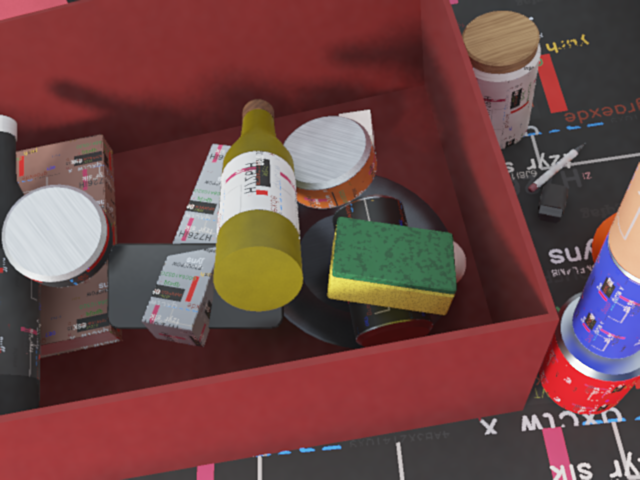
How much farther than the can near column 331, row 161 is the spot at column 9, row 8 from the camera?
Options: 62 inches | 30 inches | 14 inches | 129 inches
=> 62 inches
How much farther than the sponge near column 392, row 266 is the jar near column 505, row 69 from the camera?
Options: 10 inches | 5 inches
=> 5 inches
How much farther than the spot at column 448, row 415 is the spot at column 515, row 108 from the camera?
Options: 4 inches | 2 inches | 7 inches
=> 4 inches
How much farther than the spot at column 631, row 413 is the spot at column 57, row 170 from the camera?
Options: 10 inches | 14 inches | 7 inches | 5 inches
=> 5 inches
